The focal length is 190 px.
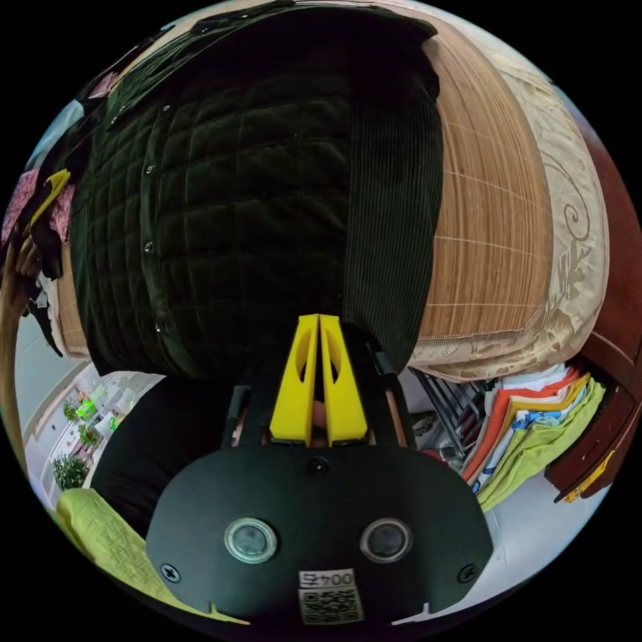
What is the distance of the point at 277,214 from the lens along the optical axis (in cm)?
14.1

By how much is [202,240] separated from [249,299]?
76mm

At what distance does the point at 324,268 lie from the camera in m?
0.162

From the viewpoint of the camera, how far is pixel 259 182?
5.00 inches

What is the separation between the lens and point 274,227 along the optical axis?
5.73 inches

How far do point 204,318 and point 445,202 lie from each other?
0.277 metres

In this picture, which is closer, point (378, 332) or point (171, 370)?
point (378, 332)

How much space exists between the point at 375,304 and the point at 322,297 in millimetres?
50

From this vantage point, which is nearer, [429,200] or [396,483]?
[396,483]

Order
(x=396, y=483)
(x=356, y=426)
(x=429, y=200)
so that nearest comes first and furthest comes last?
1. (x=396, y=483)
2. (x=356, y=426)
3. (x=429, y=200)

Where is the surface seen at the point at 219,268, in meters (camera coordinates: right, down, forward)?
(-0.099, -0.053, 0.158)

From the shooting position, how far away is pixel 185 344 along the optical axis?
19.0 centimetres

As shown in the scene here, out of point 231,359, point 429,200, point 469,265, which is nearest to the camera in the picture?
point 429,200

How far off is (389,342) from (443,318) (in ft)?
0.234

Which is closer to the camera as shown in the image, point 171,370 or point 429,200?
point 429,200

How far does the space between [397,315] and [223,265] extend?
17.2 centimetres

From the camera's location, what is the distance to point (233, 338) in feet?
0.618

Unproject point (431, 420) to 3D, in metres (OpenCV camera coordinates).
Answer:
(0.827, 0.732, 1.156)

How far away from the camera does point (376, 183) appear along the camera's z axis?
0.124 metres

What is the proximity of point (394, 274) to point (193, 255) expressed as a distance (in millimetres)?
193

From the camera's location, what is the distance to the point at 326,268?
162 mm

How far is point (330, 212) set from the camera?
5.53 inches

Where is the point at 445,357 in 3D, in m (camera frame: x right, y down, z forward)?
(0.158, 0.044, 0.208)
